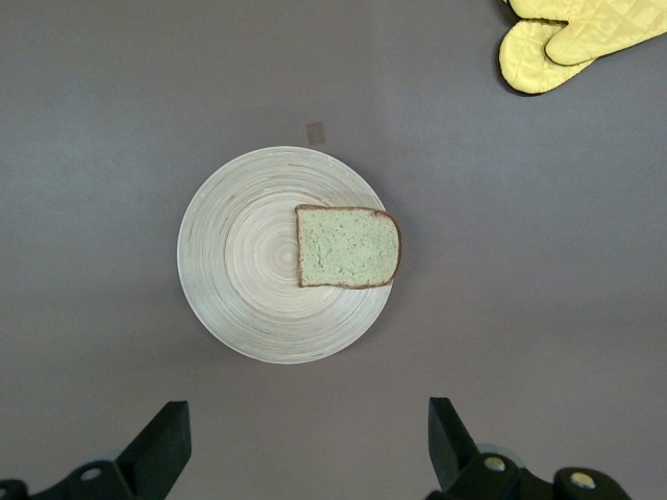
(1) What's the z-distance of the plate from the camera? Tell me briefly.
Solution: 578 mm from the camera.
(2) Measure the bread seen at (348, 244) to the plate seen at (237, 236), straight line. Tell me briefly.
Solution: Somewhere around 162 mm.
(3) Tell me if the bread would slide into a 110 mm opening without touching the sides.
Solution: No.
